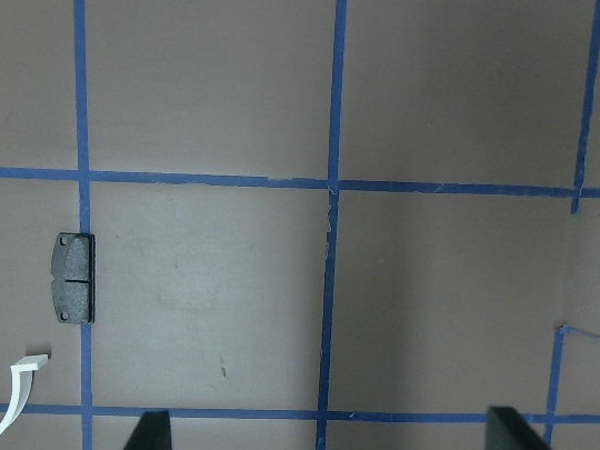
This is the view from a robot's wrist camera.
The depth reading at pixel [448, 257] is 52 cm.
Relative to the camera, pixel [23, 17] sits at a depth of 46 cm.
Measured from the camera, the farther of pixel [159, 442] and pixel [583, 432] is pixel [583, 432].
